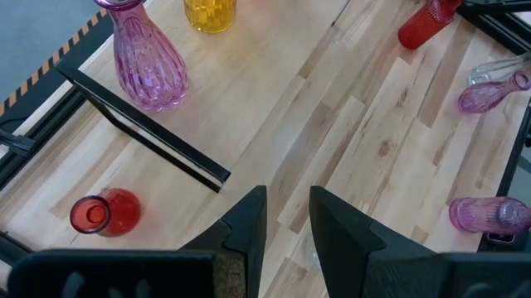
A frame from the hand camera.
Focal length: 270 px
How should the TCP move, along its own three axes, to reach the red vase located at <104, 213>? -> My fingers reach the red vase located at <104, 213> once I move 203 millimetres to the left, 122 millimetres down and 173 millimetres forward.
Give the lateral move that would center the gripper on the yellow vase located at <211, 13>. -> Compared with the fingertips, the yellow vase located at <211, 13> sits off to the side by 74 millimetres to the left.
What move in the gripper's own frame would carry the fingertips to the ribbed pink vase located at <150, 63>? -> The hand-frame displacement from the fingertips to the ribbed pink vase located at <150, 63> is 114 millimetres to the left, 48 millimetres up and 153 millimetres forward.
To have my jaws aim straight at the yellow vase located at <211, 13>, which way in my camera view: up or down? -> In the camera picture, the jaws need to travel toward the yellow vase located at <211, 13> by going up.
